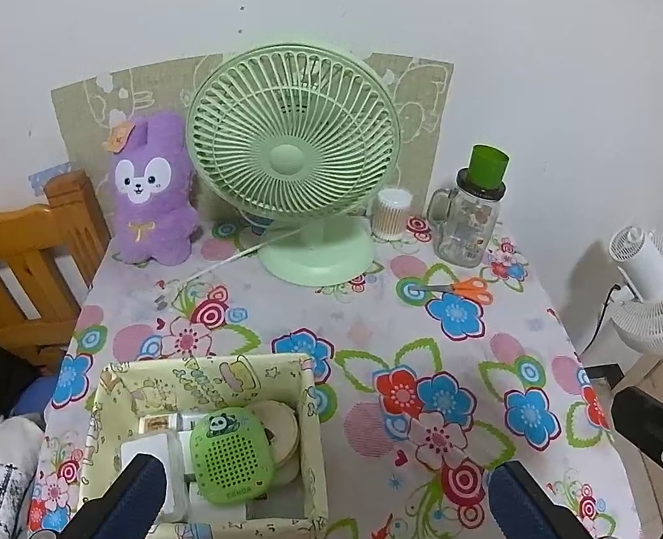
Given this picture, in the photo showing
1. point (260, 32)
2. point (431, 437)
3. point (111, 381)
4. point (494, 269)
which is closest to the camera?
point (111, 381)

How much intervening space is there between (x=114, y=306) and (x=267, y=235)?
0.253 meters

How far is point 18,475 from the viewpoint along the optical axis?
40.5 centimetres

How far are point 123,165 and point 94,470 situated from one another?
1.353ft

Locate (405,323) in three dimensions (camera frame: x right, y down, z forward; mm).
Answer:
(97, 69, 497)

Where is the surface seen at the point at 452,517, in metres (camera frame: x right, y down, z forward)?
(0.121, 0.236, 0.310)

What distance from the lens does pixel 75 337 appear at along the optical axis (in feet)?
1.480

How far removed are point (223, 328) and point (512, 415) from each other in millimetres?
372

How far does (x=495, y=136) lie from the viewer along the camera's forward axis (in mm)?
601

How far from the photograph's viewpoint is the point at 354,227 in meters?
0.612

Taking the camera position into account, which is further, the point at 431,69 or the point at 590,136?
the point at 590,136

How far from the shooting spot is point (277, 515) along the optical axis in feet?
0.973

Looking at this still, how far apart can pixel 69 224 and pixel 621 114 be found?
101.0 cm

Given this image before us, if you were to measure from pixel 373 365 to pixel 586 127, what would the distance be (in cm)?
59.9

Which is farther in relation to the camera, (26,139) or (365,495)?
(26,139)

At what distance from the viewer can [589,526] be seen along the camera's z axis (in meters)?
0.290

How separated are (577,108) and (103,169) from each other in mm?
810

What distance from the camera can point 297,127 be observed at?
343mm

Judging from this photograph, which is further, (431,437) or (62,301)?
(62,301)

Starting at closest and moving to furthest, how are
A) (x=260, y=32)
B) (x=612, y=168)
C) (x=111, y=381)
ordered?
1. (x=111, y=381)
2. (x=260, y=32)
3. (x=612, y=168)

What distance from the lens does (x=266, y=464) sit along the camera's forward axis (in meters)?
0.299

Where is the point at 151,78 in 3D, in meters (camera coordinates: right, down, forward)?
(-0.250, -0.288, 0.472)

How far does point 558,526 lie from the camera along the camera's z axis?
64 millimetres
